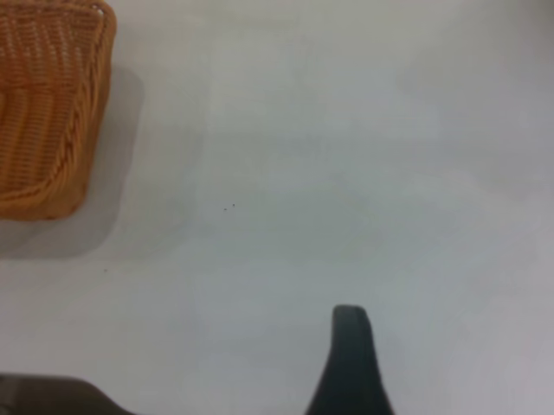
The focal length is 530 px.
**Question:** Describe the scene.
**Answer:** A brown woven basket sits at the upper left on a pale, mostly bare surface, only partly in view. Dark, blurry parts that look like the gripper show at the bottom edge. A few tiny dark specks are scattered on the surface.

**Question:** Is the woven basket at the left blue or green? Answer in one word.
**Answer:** Brown

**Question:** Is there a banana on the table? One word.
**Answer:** No

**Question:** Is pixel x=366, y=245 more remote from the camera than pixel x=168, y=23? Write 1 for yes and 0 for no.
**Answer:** 0

